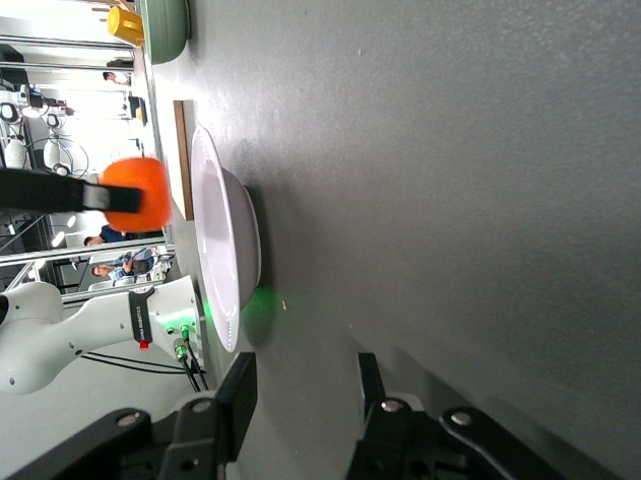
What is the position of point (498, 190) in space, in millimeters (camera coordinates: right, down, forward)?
(51, -14, 112)

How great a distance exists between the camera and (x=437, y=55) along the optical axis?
127 mm

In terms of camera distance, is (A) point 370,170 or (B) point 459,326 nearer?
(B) point 459,326

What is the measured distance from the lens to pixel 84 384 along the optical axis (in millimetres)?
925

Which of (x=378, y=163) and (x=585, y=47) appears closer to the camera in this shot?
(x=585, y=47)

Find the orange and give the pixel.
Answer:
[154,191]

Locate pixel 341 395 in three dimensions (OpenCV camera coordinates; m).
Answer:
(0.012, 0.091, 0.229)

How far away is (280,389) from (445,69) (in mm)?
298

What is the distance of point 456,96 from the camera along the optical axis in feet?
0.400

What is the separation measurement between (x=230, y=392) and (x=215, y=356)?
68.4 centimetres

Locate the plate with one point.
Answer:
[227, 250]

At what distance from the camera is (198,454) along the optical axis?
0.091m

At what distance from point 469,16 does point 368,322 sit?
13.1cm

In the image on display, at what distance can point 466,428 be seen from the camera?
10.3 cm

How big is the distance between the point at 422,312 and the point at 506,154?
0.068 meters

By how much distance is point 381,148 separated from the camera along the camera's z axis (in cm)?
16.2

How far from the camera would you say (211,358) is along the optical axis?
2.718ft

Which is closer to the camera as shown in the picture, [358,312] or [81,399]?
[358,312]

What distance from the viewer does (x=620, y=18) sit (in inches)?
3.14
